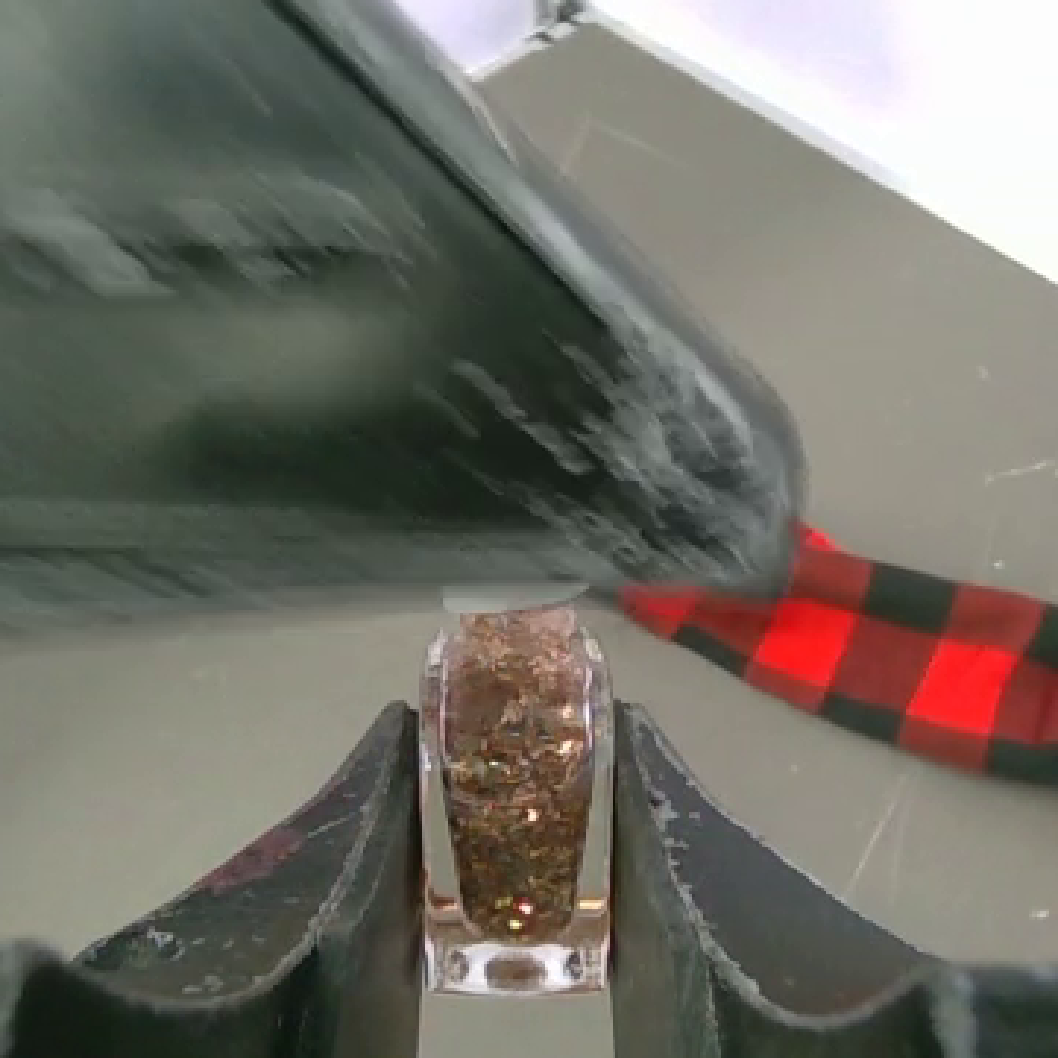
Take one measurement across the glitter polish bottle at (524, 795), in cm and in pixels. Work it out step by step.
True size ≈ 1.9 cm
Edge pixels: (423, 795), (611, 795)
Size in pixels = 611 - 423 = 188 px
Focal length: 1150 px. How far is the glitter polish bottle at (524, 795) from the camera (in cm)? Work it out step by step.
Depth = focal length · true size / size in pixels = 1150 · 1.9 / 188 = 11.6 cm
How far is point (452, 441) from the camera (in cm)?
7.9
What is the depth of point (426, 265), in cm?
7.5
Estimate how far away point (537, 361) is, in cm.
7.8
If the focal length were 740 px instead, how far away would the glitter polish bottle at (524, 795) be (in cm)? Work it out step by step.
Depth = focal length · true size / size in pixels = 740 · 1.9 / 188 = 7.5 cm
